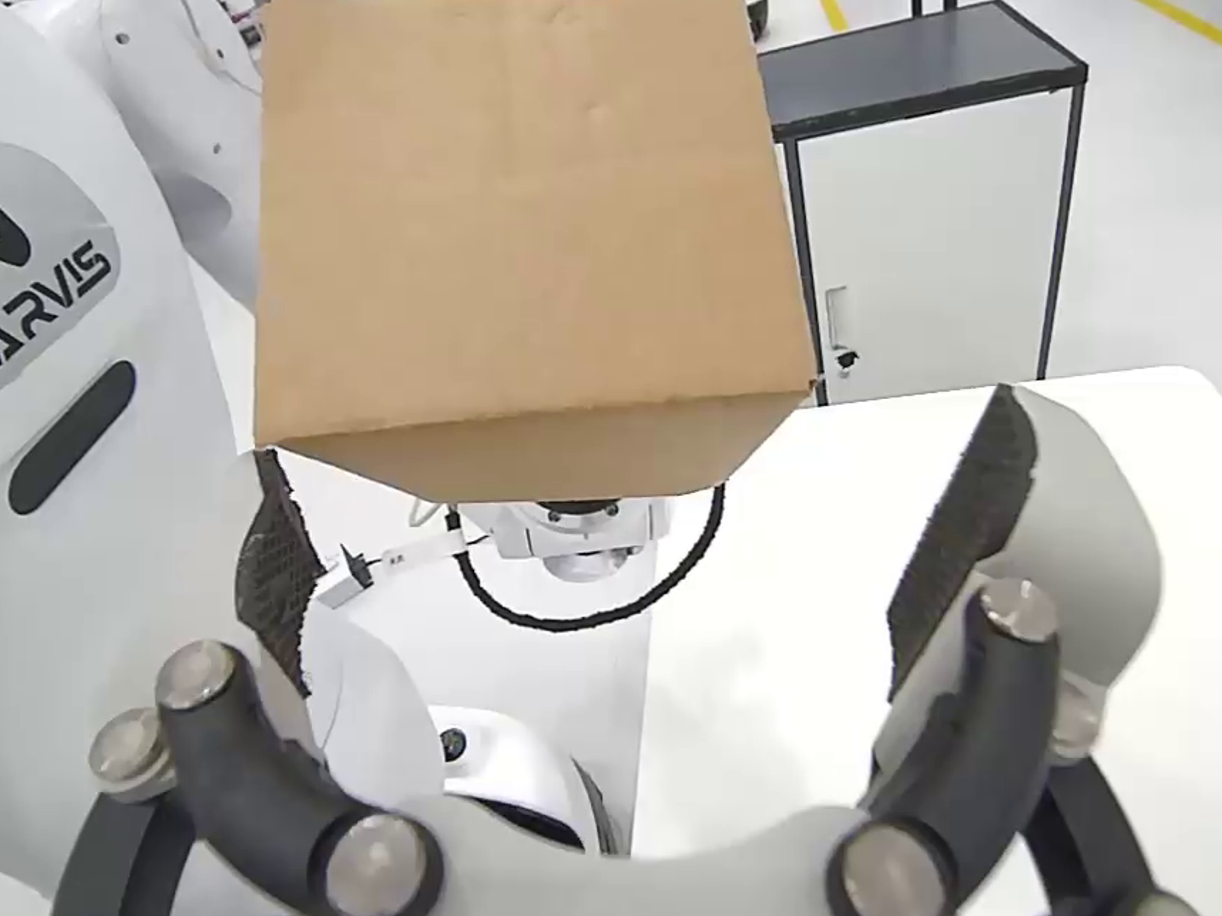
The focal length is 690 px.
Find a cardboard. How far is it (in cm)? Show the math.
Position in the image: (527, 262)
Endpoints: (263, 255), (787, 218)
Apparent size = sqrt((787 - 263)**2 + (255 - 218)**2) = 525 px
Real size ~ 8.6 cm
Depth = focal length * real size / apparent size = 690 * 8.6 / 525 = 11.3 cm
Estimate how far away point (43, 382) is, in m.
0.223
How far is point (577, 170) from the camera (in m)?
0.113
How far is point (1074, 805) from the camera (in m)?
0.075
